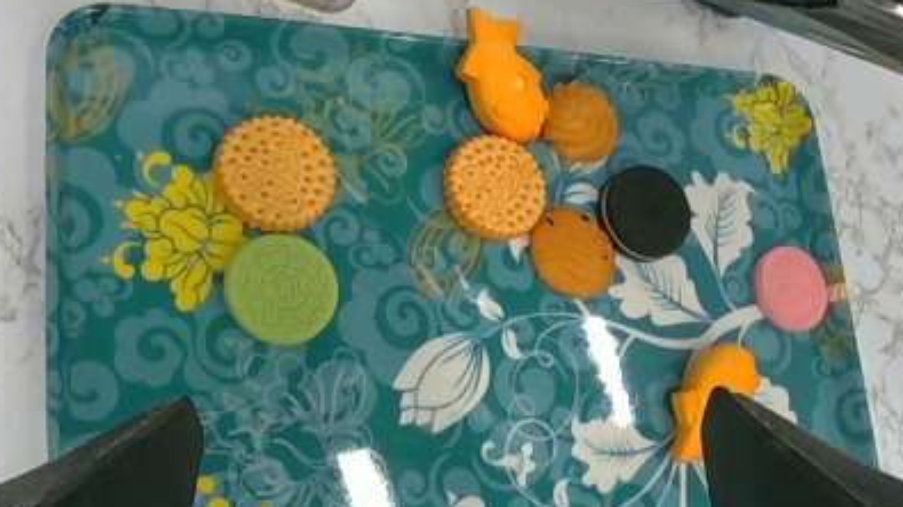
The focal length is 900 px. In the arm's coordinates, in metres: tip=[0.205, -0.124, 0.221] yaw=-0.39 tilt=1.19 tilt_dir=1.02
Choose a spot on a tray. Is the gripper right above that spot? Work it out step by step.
Tray: at (440, 485)
Going straight down, the gripper lands at: (247, 496)
Gap right in the image ≈ 0.078 m
Gap up in the image ≈ 0.006 m
Image right, in the arm's axes = (cos(yaw), sin(yaw)) = (cos(-0.39), sin(-0.39)) = (0.925, -0.380)
Image up, in the arm's axes = (-sin(yaw), cos(yaw)) = (0.380, 0.925)
Move = gap right * image right + gap up * image up = 0.078 * (0.925, -0.380) + 0.006 * (0.380, 0.925) = (0.074, -0.024) m
New position = tip + move = (0.205, -0.124) + (0.074, -0.024) = (0.279, -0.148) m
Length of the move = sqrt(0.074^2 + (-0.024)^2) = 0.078 m
Lined up (within 0.02 m)? 0.078 >= 0.02, so no
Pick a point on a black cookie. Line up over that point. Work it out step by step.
Black cookie: at (643, 204)
Going straight down, the gripper lands at: (247, 496)
Gap right in the image ≈ 0.174 m
Gap up in the image ≈ 0.137 m
Image right, in the arm's axes = (cos(yaw), sin(yaw)) = (cos(-0.39), sin(-0.39)) = (0.925, -0.380)
Image up, in the arm's axes = (-sin(yaw), cos(yaw)) = (0.380, 0.925)
Move = gap right * image right + gap up * image up = 0.174 * (0.925, -0.380) + 0.137 * (0.380, 0.925) = (0.213, 0.061) m
New position = tip + move = (0.205, -0.124) + (0.213, 0.061) = (0.418, -0.063) m
Length of the move = sqrt(0.213^2 + 0.061^2) = 0.222 m
Already lined up (within 0.02 m)? 0.222 >= 0.02, so no
